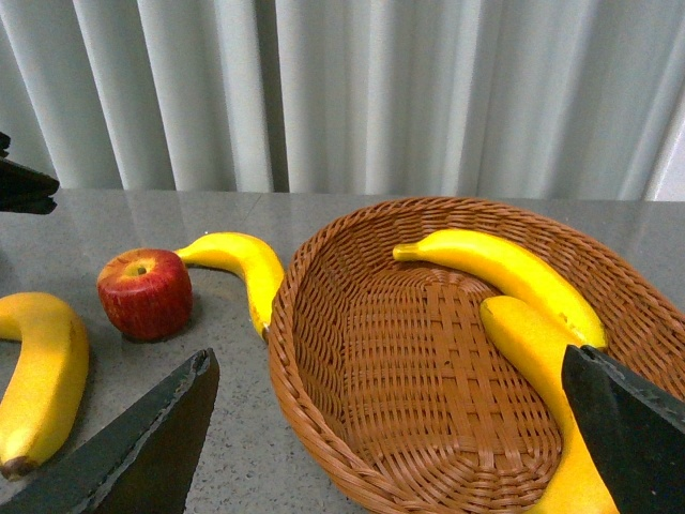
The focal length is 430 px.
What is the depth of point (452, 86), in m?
0.57
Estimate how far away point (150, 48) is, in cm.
55.5
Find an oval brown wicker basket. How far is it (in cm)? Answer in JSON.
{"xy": [420, 420], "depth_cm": 26.4}
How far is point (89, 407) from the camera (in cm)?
28.8
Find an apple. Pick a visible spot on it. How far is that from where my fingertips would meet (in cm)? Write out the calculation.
Where the fingertips would meet: pixel (376, 357), depth ≈ 10.0 cm
Apple: pixel (143, 284), depth ≈ 32.4 cm
Ahead = object depth - fingertip depth = 32.4 - 10.0 = 22.4 cm
Right of the fingertips ≈ -16.0 cm
Down from the fingertips ≈ -0.6 cm
Distance = sqrt(ahead^2 + right^2 + down^2) = sqrt(22.4^2 + (-16.0)^2 + (-0.6)^2) = 27.5 cm
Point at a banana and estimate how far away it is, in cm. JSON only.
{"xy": [44, 393], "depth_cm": 25.7}
